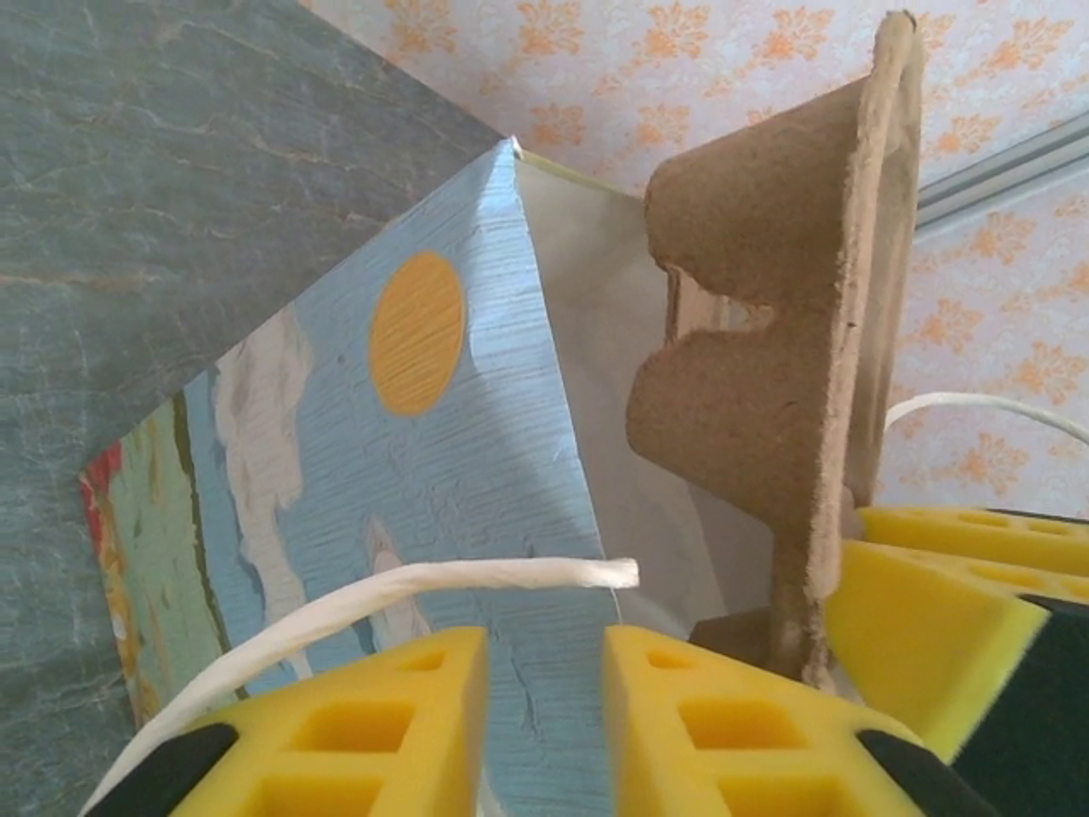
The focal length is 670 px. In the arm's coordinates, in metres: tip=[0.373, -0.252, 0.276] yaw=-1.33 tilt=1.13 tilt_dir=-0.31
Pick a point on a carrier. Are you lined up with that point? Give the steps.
Carrier: at (783, 375)
Spot straight below the gripper: (50, 696)
Gap right in the picture ≈ 0.028 m
Gap up in the picture ≈ 0.045 m
Picture right, in the arm's axes = (cos(yaw), sin(yaw)) = (cos(-1.33), sin(-1.33)) = (0.238, -0.971)
Picture up, in the arm's axes = (-sin(yaw), cos(yaw)) = (0.971, 0.238)
Move = gap right · picture right + gap up · picture up = 0.028 · (0.238, -0.971) + 0.045 · (0.971, 0.238) = (0.050, -0.016) m
Target = tip + move = (0.373, -0.252) + (0.050, -0.016) = (0.423, -0.268) m
Distance to move = √(0.050² + (-0.016)²) = 0.052 m
Lined up (within 0.02 m)? 0.052 ≥ 0.02, so no
